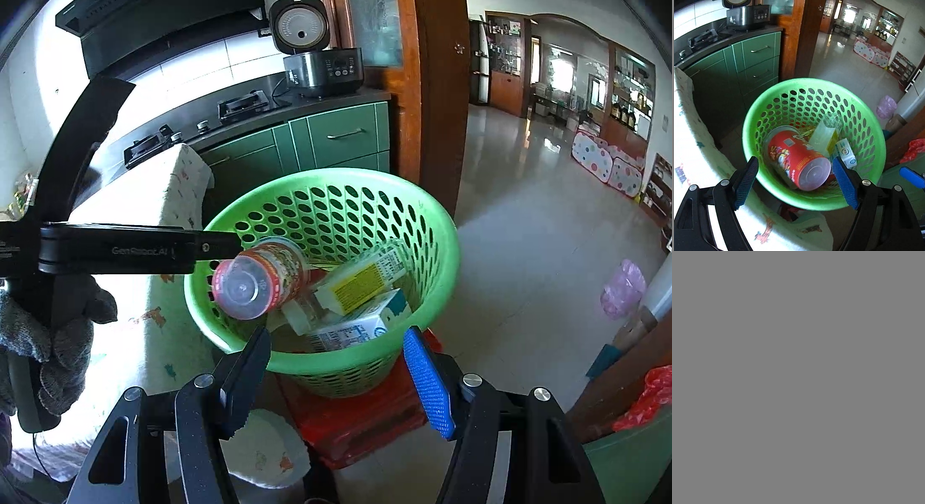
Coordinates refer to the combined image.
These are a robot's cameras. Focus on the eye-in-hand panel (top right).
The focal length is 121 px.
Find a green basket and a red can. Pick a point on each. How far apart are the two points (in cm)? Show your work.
Green basket: pixel (755, 121), depth ≈ 20.0 cm
Red can: pixel (799, 157), depth ≈ 15.7 cm
Offset across the image ≈ 8.8 cm
Depth offset = 20.0 − 15.7 = 4.3 cm
Straight-line distance = √(offset across the image² + depth offset²) = √(8.8² + 4.3²) = 9.8 cm
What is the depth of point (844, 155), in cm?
24.4
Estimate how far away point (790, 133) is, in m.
0.222
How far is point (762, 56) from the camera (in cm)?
72.5
